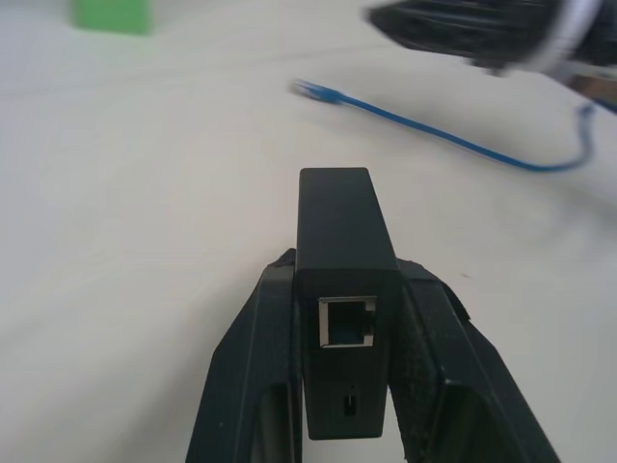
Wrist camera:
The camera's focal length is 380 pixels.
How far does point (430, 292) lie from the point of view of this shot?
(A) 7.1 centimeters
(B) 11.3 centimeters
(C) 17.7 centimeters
A
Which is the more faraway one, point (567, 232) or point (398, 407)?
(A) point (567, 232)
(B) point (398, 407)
A
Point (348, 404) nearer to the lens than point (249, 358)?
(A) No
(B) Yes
A
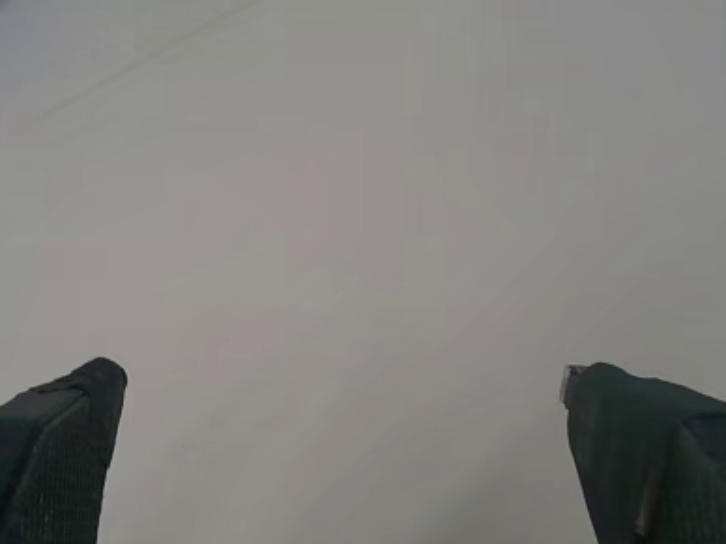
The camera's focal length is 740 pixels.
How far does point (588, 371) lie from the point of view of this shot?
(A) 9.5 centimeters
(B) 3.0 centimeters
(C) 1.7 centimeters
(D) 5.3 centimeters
A
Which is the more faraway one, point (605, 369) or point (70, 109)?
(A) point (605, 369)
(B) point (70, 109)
B
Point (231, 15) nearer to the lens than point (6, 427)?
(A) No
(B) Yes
A
